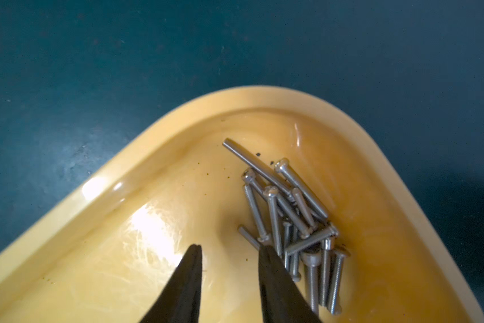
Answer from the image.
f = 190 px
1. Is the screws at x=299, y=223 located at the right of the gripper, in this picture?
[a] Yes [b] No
a
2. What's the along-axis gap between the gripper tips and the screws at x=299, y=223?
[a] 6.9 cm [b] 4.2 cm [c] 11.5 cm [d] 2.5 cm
d
